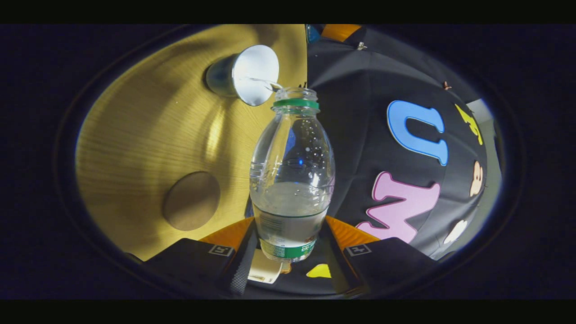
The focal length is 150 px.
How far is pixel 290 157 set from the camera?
91 mm

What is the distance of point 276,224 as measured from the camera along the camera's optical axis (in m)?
0.101

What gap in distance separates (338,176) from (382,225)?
28.1cm

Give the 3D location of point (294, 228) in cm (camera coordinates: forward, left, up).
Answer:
(10.1, -0.5, -5.5)

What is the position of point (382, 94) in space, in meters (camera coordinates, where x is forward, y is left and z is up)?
(0.404, -0.366, 0.316)

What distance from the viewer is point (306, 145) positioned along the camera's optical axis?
9.2 centimetres

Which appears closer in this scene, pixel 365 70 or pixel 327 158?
pixel 327 158

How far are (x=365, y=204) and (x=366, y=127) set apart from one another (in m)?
0.331

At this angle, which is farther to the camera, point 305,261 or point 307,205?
point 305,261

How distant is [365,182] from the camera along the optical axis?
1.486 ft

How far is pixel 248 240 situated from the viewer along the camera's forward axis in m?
0.093

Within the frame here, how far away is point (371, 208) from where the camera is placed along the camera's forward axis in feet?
1.405

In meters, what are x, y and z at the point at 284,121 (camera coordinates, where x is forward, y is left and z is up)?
(0.095, 0.003, 0.035)

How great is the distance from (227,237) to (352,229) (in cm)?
10.4

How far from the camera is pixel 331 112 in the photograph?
53.0 cm

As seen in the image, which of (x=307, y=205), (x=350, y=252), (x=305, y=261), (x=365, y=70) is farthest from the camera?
(x=305, y=261)

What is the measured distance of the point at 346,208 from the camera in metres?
0.462

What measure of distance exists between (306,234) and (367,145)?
0.482 metres

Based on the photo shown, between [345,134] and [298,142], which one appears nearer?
[298,142]

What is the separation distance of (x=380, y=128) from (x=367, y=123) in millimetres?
58

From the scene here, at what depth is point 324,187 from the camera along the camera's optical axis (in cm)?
9.8

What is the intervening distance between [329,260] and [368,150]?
1.595 ft

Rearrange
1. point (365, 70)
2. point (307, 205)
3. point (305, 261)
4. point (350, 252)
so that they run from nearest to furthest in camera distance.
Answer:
point (350, 252), point (307, 205), point (365, 70), point (305, 261)
